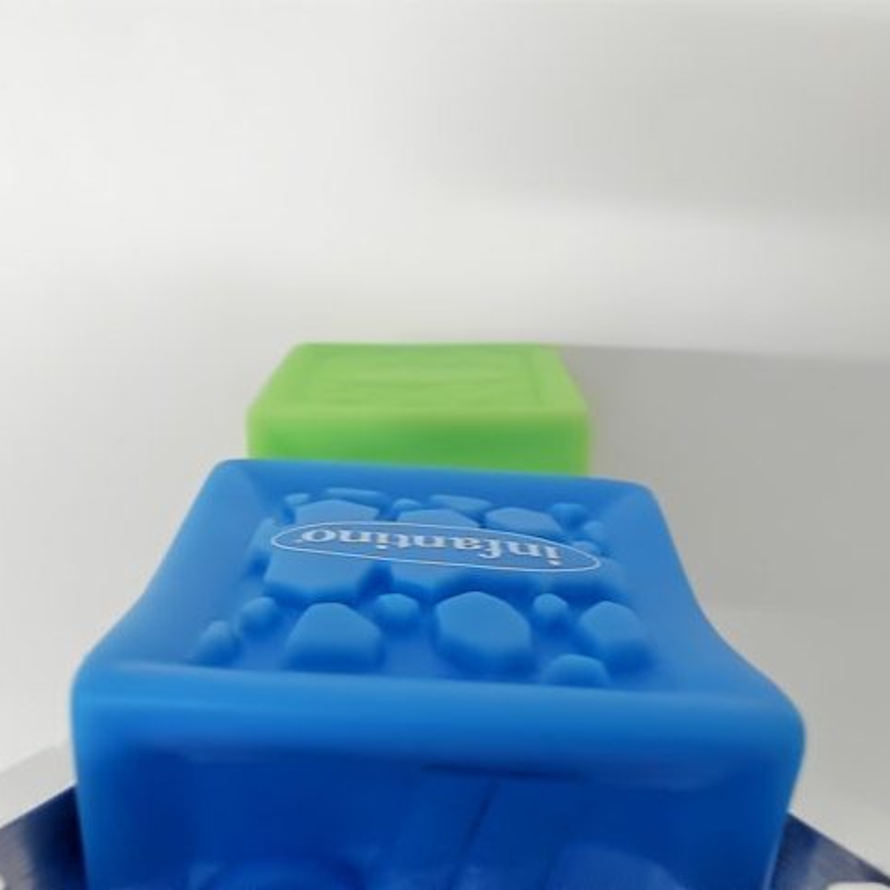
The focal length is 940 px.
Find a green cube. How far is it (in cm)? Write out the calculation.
Location: (440, 406)
Endpoints: (259, 394), (587, 411)
Apparent size = sqrt((587 - 259)^2 + (411 - 394)^2) = 328 px
Real size ≈ 5.3 cm
Distance from the camera = focal length * real size / apparent size = 940 * 5.3 / 328 = 15.2 cm
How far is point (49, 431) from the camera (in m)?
0.194
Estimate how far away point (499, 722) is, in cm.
7.2
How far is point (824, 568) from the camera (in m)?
0.202
